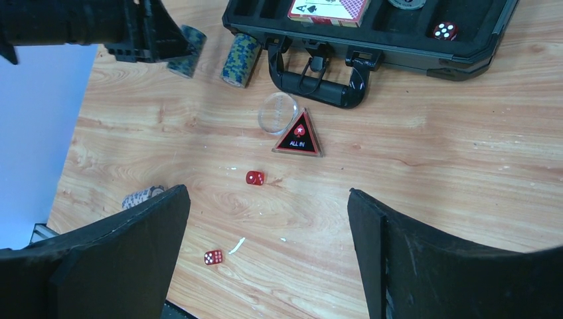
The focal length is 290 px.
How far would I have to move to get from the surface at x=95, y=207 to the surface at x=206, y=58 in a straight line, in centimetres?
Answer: Approx. 37.5 cm
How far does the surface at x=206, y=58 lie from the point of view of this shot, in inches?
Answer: Approx. 19.1 in
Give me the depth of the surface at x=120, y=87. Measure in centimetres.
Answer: Approx. 61.1 cm
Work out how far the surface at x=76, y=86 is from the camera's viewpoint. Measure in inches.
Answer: Approx. 27.5 in
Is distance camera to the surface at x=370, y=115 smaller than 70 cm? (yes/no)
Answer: Yes
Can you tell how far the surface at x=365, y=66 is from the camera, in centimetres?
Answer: Approx. 29.2 cm
